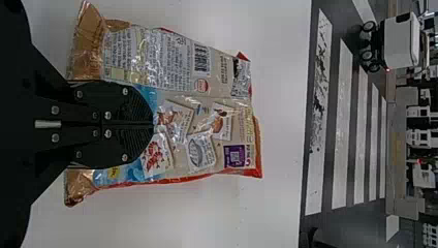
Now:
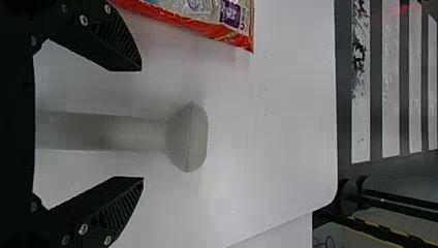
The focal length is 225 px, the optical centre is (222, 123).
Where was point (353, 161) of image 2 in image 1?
[306, 213]
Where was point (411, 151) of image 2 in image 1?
[355, 202]
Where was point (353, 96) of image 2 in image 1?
[311, 151]
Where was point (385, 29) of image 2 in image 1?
[340, 93]
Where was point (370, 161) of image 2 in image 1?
[320, 213]
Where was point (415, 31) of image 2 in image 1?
[362, 96]
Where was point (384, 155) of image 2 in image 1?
[333, 207]
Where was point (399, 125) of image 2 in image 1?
[347, 178]
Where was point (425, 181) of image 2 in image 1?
[364, 230]
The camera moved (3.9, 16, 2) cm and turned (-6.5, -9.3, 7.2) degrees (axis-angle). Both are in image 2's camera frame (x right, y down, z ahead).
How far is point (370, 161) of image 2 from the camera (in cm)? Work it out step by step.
Same point in image 1: (320, 213)
Lens distortion: small
Corrected for the turn = (320, 213) rotated by (6.5, 9.3, -7.2) degrees = (372, 176)
Disparity in y = 176 − 161 = 15 px
Pixels from centre = 176 − 123 = 53 px
Depth = (focal length × move down − pixels from centre × move ahead) / disparity = (225 × 16 − 53 × 2) / 15 = (3600 − 106) / 15 = 3494 / 15 = 232.9 cm
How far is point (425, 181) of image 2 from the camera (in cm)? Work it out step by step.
Same point in image 1: (364, 230)
Lens distortion: small
Corrected for the turn = (364, 230) rotated by (6.5, 9.3, -7.2) degrees = (426, 190)
Disparity in y = 190 − 181 = 9 px, too small to triangulate
Depth by eye ≈ 350.1 cm
